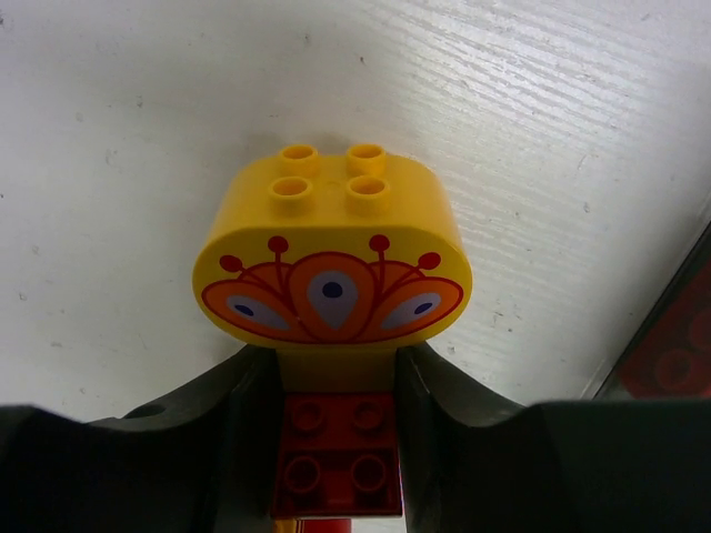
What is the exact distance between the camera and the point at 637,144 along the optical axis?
0.127 metres

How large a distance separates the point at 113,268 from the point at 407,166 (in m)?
0.101

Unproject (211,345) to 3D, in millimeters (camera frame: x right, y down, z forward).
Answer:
(-52, 27, 155)

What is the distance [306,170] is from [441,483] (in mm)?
71

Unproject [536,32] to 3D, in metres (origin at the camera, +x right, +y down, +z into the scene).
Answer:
(0.047, -0.063, 0.115)

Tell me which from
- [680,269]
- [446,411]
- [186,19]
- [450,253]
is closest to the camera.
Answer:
[446,411]

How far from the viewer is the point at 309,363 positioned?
11.4cm

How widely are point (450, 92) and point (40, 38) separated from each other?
4.36 inches

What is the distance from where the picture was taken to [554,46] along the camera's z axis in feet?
0.381

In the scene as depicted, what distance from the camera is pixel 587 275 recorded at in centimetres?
14.4

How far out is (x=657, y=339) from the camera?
0.137 metres

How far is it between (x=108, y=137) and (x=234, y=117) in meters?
0.038

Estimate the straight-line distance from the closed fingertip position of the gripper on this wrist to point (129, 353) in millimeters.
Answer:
78

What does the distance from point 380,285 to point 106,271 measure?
99 mm

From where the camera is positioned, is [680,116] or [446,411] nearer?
[446,411]

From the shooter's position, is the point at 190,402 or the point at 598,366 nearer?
the point at 190,402

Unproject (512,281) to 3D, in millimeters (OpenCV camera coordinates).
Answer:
(51, 4, 145)

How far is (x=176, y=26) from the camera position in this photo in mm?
114

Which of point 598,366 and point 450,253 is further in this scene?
point 598,366

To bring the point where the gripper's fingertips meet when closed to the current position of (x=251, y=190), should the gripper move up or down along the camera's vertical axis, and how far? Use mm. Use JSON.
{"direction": "up", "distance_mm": 37}

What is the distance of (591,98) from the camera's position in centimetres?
12.2

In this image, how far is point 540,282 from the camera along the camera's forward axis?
145mm

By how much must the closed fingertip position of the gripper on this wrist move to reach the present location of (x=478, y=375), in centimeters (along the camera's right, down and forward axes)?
(4.9, 2.0, 1.1)

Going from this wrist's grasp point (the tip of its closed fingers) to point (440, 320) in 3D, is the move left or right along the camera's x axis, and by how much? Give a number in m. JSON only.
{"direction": "right", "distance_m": 0.025}

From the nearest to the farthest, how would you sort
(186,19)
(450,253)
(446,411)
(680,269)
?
(446,411), (450,253), (186,19), (680,269)

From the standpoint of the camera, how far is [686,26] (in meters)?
0.114

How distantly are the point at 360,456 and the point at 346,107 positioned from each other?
93 mm
